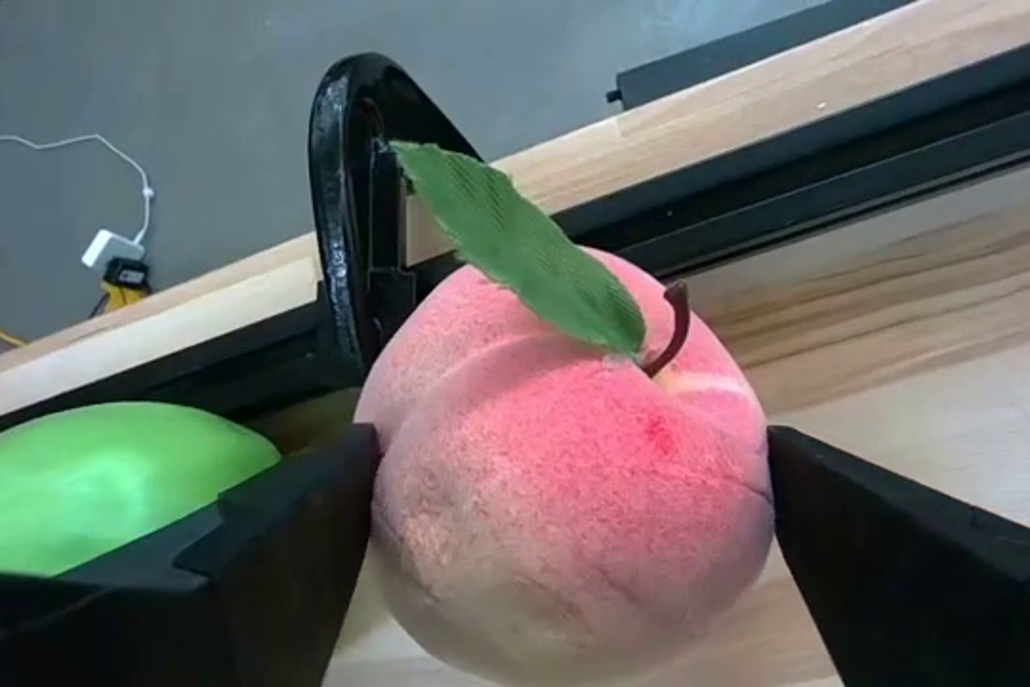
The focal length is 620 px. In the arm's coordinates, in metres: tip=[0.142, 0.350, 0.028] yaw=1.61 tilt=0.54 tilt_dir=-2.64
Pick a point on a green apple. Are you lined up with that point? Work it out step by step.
Green apple: at (77, 485)
Going straight down, the gripper lands at: (583, 456)
Offset right in the image ≈ -0.084 m
Offset up in the image ≈ -0.006 m
Image right, in the arm's axes = (cos(yaw), sin(yaw)) = (cos(1.61), sin(1.61)) = (-0.039, 0.999)
Image up, in the arm's axes = (-sin(yaw), cos(yaw)) = (-0.999, -0.039)
Move = offset right * image right + offset up * image up = -0.084 * (-0.039, 0.999) + (-0.006) * (-0.999, -0.039) = (0.009, -0.084) m
Target = tip + move = (0.142, 0.350) + (0.009, -0.084) = (0.151, 0.266) m
Length of the move = sqrt(0.009^2 + (-0.084)^2) = 0.084 m
Lined up (within 0.02 m)? 0.084 >= 0.02, so no
